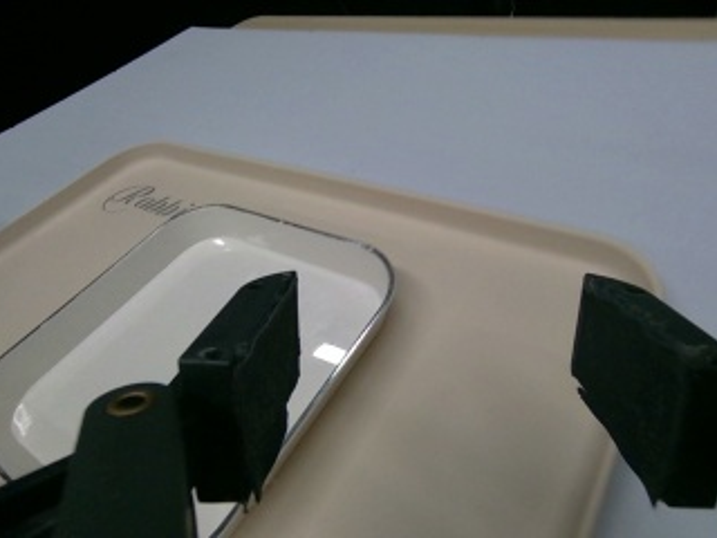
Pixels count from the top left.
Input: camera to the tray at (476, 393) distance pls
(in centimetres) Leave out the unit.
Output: 17.9
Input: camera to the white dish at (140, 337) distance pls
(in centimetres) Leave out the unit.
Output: 24.7
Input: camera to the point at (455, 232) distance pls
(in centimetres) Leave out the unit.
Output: 24.2
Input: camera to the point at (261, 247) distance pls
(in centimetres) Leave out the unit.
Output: 27.3
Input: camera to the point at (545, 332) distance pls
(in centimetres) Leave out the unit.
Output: 19.0
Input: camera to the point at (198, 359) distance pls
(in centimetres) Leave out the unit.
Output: 7.1
